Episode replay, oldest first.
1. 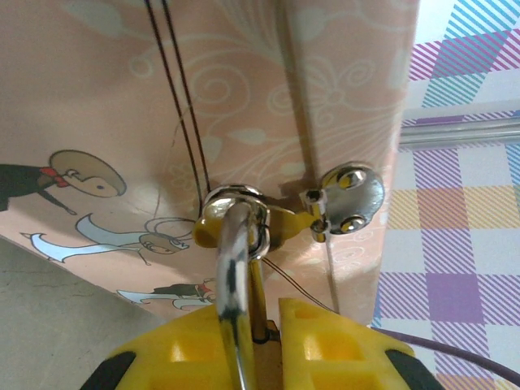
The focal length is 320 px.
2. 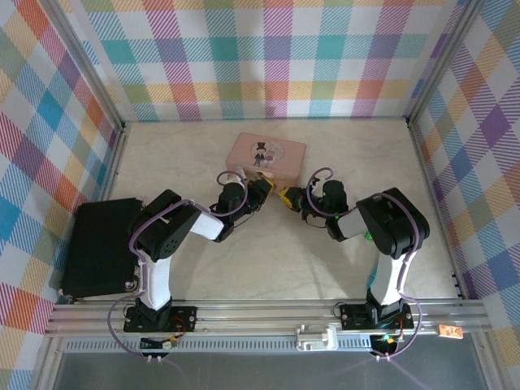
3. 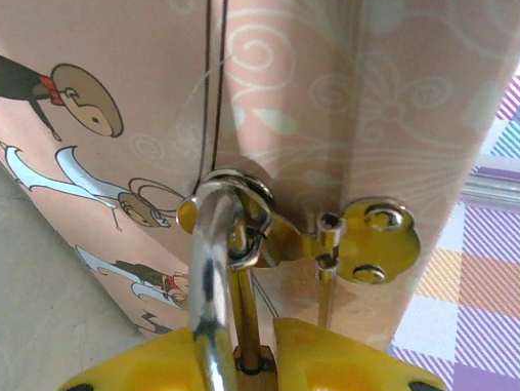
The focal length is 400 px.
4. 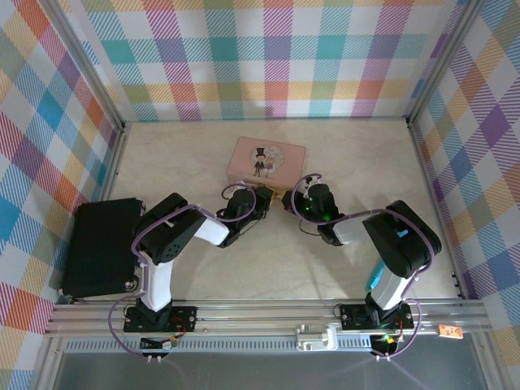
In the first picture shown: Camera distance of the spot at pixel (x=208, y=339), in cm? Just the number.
6.8
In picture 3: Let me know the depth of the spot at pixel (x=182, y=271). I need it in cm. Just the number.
10.7
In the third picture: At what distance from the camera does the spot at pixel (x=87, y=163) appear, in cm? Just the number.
7.7
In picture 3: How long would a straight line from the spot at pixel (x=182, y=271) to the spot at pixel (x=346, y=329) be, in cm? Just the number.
4.6
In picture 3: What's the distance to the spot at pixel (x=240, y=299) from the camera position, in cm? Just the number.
7.9
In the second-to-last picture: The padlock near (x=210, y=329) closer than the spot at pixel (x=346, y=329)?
yes
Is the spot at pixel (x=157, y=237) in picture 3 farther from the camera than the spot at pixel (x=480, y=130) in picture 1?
no
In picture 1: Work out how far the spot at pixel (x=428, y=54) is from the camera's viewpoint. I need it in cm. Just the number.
48.4
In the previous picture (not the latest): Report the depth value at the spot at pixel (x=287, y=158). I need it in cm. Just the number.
6.6
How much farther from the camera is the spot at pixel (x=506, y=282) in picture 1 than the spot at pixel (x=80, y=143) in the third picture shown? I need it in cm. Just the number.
51.3
